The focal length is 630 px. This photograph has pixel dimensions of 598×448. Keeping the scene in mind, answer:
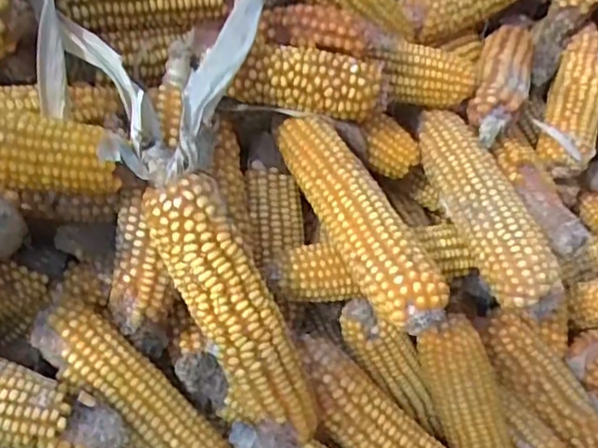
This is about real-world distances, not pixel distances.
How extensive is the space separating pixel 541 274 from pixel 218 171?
23.2 centimetres

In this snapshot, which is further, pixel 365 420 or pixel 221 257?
pixel 365 420

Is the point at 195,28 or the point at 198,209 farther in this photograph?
the point at 195,28

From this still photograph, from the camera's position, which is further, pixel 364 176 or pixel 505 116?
pixel 505 116

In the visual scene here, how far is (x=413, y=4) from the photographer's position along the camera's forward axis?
19.93 inches

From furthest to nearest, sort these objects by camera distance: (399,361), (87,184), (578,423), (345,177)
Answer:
(578,423), (399,361), (345,177), (87,184)

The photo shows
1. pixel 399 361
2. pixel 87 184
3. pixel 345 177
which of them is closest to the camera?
pixel 87 184

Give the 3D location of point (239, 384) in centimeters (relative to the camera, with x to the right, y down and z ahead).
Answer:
(-3.6, 9.8, 38.4)

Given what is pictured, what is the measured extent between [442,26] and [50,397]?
40.6 cm

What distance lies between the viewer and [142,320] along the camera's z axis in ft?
1.345

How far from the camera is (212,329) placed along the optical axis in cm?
37.8

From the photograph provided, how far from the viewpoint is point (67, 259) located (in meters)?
0.443

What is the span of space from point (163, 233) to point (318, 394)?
154 millimetres

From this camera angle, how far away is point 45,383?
370mm

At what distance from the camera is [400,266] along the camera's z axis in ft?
1.259

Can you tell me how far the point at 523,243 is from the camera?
43.1cm

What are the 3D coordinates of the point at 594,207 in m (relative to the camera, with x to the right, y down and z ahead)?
(0.291, -0.016, 0.621)

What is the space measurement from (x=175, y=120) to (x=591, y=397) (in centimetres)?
42.0

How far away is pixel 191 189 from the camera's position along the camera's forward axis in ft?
1.205

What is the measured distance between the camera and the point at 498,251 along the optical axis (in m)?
0.436

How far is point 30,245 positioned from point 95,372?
96 millimetres

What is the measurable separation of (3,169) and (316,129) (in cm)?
20.3

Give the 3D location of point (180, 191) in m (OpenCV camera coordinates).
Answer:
(-0.069, -0.019, 0.366)
